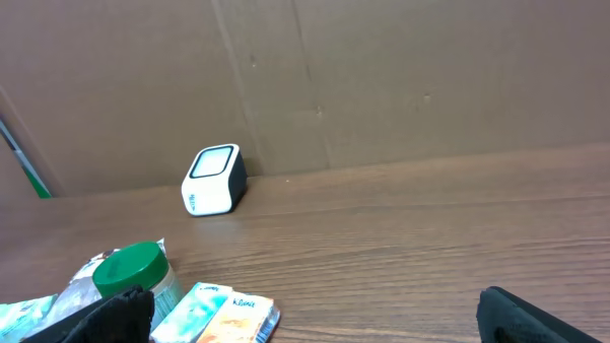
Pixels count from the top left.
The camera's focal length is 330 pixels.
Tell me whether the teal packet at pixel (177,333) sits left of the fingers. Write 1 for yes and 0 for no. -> 1
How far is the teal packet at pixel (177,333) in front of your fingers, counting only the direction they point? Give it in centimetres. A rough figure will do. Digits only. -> 15
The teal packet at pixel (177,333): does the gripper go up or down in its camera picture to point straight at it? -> down
